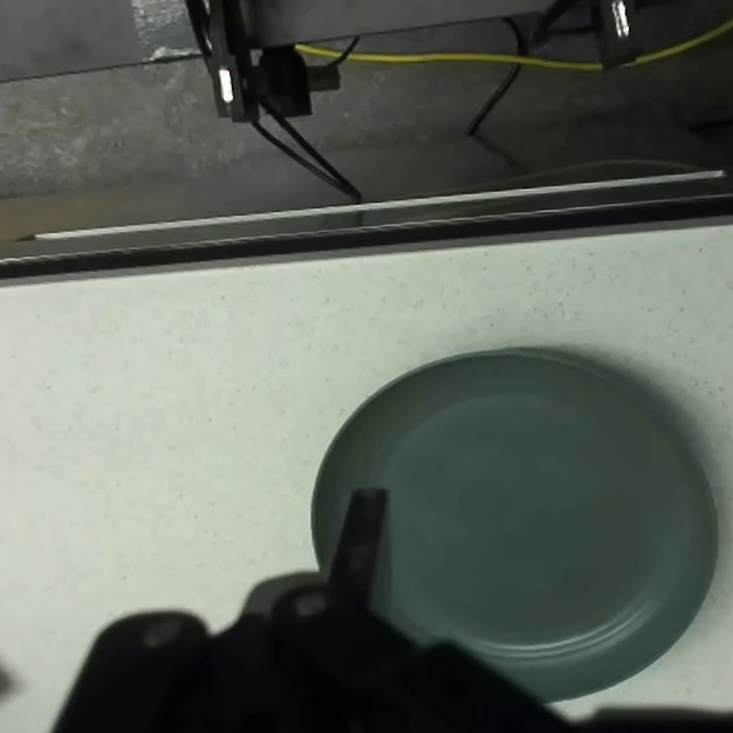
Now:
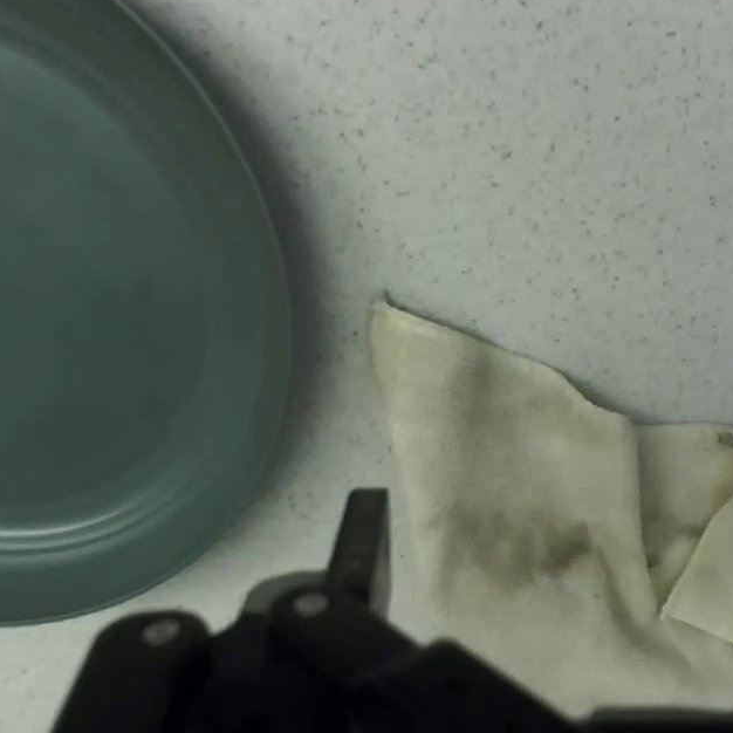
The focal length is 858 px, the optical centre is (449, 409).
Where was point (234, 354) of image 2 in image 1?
[670, 522]
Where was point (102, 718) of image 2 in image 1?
on the gripper
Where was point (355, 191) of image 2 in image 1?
[724, 420]
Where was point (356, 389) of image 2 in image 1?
out of view
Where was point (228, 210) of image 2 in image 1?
[658, 449]
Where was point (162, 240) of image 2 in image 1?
[620, 470]
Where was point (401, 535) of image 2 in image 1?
out of view
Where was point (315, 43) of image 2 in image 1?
[690, 354]
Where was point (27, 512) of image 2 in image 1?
[559, 632]
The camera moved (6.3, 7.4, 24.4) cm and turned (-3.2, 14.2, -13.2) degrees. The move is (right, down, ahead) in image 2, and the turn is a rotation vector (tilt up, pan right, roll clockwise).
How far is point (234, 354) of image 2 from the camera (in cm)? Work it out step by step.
Match in image 1: (670, 522)
Lens distortion: small
Corrected for the turn = (670, 522) rotated by (3.2, -14.2, 13.2) degrees = (429, 493)
Shift in x = 429 - 234 = 195 px
Pixels from centre = 429 - 449 = -20 px
Depth = (focal length × move right - pixels from centre × move ahead) / shift = (858 × 6.3 - (-20) × 24.4) / 195 = (5405.4 - (-488)) / 195 = 5893.4 / 195 = 30.2 cm
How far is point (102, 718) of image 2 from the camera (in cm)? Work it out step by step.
Match in image 1: it moves with the camera, so can't triangulate
Depth ≈ 9.3 cm
